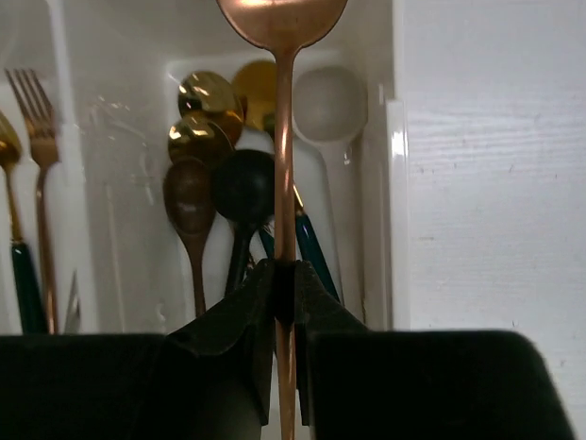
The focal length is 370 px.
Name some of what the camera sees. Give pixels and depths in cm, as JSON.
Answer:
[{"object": "copper spoon", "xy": [281, 24], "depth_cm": 12.7}]

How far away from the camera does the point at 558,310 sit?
0.760ft

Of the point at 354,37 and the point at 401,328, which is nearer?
the point at 401,328

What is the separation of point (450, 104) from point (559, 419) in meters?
0.230

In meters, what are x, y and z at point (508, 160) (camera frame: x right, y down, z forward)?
(0.134, -0.037, 0.226)

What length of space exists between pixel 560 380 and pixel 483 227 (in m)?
0.225

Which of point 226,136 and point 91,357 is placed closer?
point 91,357

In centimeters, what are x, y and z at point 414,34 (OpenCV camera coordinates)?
(7.5, -11.4, 22.5)

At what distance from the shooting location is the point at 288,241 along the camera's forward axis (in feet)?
0.462

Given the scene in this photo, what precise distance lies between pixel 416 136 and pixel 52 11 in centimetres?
19.5

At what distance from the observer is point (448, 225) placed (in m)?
0.234

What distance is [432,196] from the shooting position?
23.4 centimetres

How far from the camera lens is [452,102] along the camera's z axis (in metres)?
0.227

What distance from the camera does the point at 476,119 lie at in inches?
8.91

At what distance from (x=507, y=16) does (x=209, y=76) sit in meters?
0.183

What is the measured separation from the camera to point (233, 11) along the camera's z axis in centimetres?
12.8

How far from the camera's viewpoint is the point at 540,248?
229 mm

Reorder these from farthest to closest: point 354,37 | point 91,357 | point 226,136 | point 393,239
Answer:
point 226,136, point 354,37, point 393,239, point 91,357
